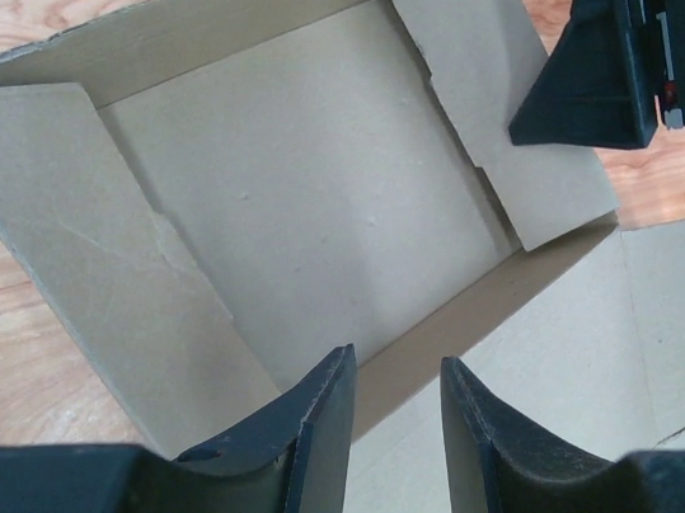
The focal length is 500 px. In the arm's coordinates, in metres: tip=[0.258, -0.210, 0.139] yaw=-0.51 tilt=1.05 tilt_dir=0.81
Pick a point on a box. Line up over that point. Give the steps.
Box: pixel (242, 182)
Going straight down, the gripper lands at: (304, 359)
Offset right in the picture ≈ -0.038 m
Offset up in the picture ≈ 0.091 m
Picture right, in the arm's axes = (cos(yaw), sin(yaw)) = (cos(-0.51), sin(-0.51)) = (0.873, -0.488)
Picture up, in the arm's axes = (-sin(yaw), cos(yaw)) = (0.488, 0.873)
Move = offset right × picture right + offset up × picture up = -0.038 × (0.873, -0.488) + 0.091 × (0.488, 0.873) = (0.011, 0.098) m
New position = tip + move = (0.258, -0.210) + (0.011, 0.098) = (0.269, -0.112) m
Distance to move = √(0.011² + 0.098²) = 0.099 m
Lined up before moving (within 0.02 m)? 0.099 ≥ 0.02, so no
